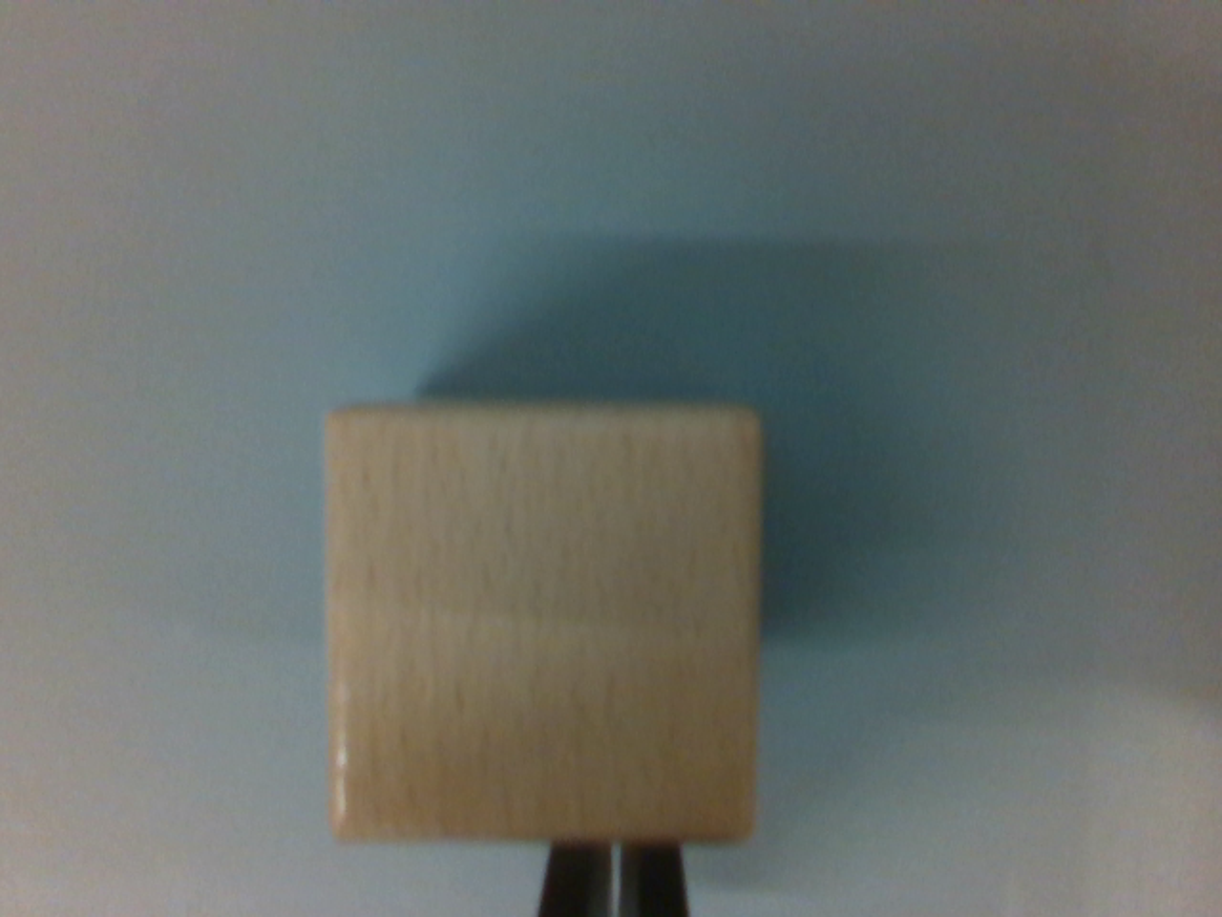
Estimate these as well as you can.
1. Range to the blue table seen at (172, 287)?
The blue table seen at (172, 287) sits about 15.9 cm away.
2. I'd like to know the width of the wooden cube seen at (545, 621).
Roughly 4.3 cm.
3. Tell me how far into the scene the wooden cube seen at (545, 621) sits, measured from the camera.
Roughly 11.7 cm from the viewpoint.
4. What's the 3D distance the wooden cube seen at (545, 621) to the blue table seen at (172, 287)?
Around 7.9 cm, point to point.
